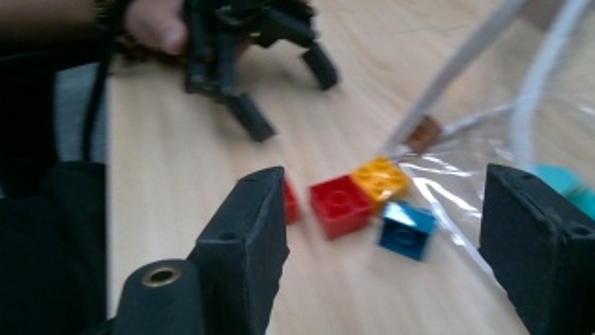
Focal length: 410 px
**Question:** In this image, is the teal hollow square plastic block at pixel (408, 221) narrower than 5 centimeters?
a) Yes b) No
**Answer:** a

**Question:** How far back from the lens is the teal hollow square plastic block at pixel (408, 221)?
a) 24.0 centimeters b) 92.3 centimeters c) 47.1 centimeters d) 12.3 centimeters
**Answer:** a

